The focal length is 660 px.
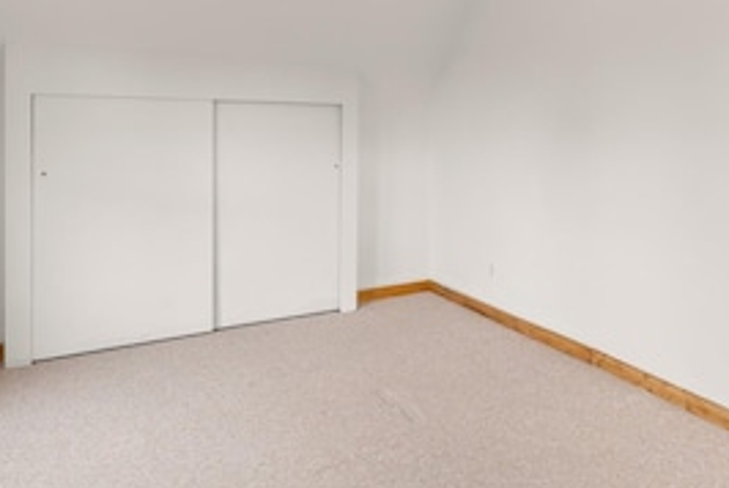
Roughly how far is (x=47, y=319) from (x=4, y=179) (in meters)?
0.82

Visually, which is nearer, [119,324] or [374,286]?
[119,324]

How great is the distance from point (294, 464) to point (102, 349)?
2.02 meters

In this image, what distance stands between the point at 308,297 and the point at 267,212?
0.67m

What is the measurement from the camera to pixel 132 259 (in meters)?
4.44

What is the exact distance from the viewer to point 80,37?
4061 millimetres

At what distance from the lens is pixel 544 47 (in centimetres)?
375

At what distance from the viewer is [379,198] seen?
5197 millimetres

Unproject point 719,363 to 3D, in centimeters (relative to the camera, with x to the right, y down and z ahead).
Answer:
(157, 52, 280)

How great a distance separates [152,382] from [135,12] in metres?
2.02

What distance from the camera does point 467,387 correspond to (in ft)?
11.4

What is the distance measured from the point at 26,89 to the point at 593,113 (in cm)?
314

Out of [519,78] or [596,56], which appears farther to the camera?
[519,78]

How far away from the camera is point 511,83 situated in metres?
4.12

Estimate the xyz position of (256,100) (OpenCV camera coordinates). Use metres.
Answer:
(-0.67, -0.99, 4.55)

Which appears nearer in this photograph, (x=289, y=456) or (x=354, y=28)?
(x=289, y=456)

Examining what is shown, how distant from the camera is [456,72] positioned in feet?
15.6

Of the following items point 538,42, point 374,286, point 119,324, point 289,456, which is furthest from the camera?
point 374,286

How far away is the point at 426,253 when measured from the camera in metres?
5.42

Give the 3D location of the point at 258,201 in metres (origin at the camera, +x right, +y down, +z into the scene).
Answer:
(-0.65, -0.33, 4.71)

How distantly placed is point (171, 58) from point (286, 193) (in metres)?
1.13

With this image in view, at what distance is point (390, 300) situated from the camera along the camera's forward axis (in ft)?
17.3

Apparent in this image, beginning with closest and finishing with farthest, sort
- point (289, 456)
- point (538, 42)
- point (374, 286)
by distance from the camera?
1. point (289, 456)
2. point (538, 42)
3. point (374, 286)
